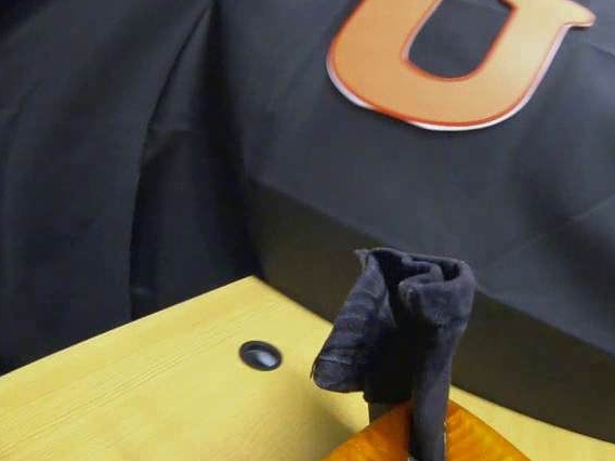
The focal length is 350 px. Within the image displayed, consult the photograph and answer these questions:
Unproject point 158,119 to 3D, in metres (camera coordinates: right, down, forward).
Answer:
(-0.265, -0.207, 0.518)

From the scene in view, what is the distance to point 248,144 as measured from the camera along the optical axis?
0.482 m

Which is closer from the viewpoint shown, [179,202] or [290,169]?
[290,169]

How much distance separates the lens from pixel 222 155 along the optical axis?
51.2 cm

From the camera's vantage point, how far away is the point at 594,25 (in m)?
0.232

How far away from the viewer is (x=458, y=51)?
0.328m

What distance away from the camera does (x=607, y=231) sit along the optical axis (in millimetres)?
256

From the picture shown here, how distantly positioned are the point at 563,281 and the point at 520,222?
0.090m

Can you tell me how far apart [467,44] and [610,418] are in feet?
1.967

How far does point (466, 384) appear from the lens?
0.389m

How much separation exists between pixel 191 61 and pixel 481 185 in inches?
19.76

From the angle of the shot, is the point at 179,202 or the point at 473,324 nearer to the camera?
the point at 473,324

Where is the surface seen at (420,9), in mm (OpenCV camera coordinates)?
(106, -324, 341)

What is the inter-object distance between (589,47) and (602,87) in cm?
6.2

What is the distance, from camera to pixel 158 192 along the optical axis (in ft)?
1.858

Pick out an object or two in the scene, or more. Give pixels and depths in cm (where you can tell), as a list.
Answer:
- black cloth wall (563, 226): 28.5 cm
- wooden table (153, 432)

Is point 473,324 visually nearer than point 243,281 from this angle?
Yes

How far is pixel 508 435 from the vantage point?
0.312 meters
